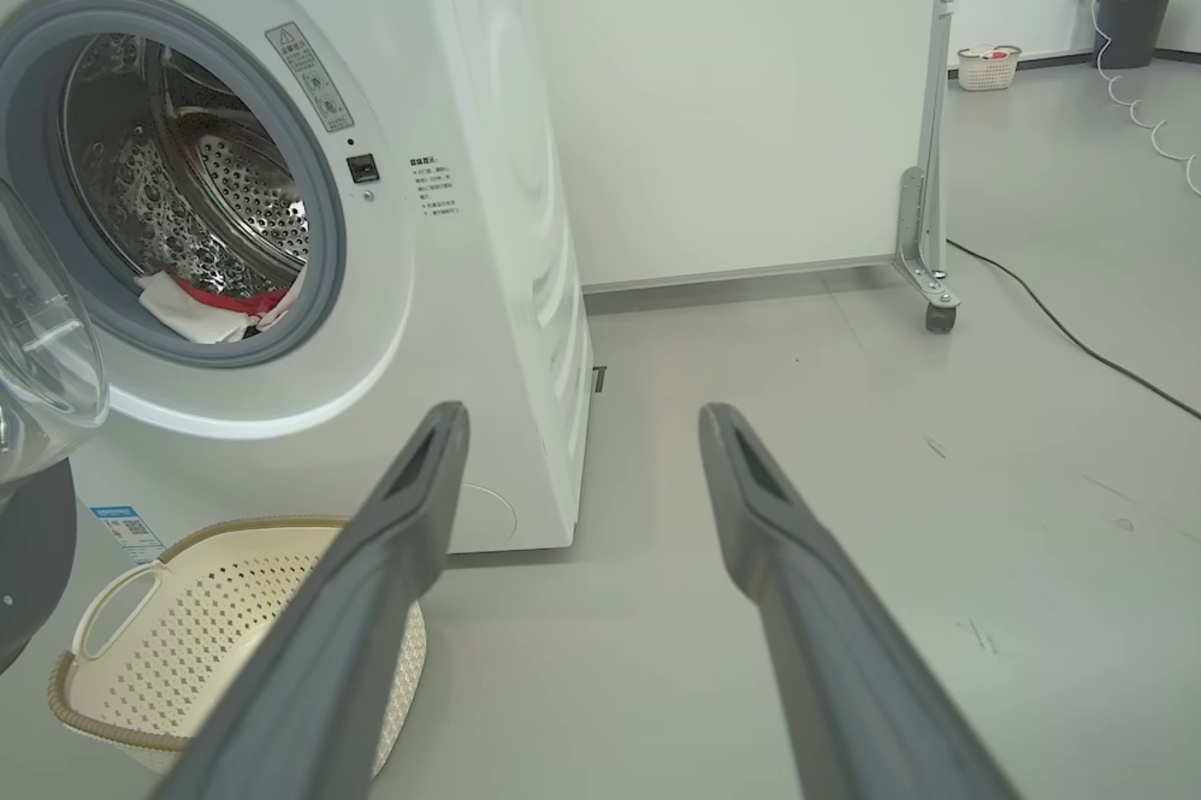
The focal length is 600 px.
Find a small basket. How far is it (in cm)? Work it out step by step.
Location: (135, 693)
Opposite edges: (94, 737), (249, 520)
Size in the image = sqrt((249 - 94)**2 + (737 - 520)**2) = 267 px
True size ~ 21.1 cm
Depth = focal length * true size / size in the image = 600 * 21.1 / 267 = 47.4 cm
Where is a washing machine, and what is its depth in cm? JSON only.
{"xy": [344, 190], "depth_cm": 44.9}
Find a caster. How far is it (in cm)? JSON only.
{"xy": [938, 314], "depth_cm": 87.8}
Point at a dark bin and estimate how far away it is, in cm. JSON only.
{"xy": [1130, 10], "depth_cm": 185.1}
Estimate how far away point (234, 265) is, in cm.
60.0
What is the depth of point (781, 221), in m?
0.973
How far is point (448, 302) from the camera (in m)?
0.474
